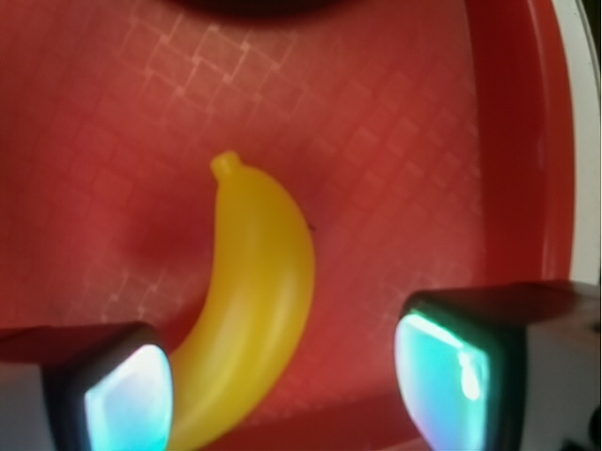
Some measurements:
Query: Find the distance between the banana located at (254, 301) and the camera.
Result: The camera is 2.6 inches from the banana located at (254, 301).
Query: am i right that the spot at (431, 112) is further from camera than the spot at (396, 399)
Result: No.
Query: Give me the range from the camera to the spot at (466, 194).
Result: That's 3.4 inches.
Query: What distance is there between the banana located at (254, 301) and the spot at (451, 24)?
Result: Around 3.3 inches.
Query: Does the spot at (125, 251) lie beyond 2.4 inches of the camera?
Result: Yes.
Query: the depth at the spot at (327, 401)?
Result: It's roughly 4.1 inches from the lens.
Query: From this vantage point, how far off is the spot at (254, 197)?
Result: About 2.6 inches.
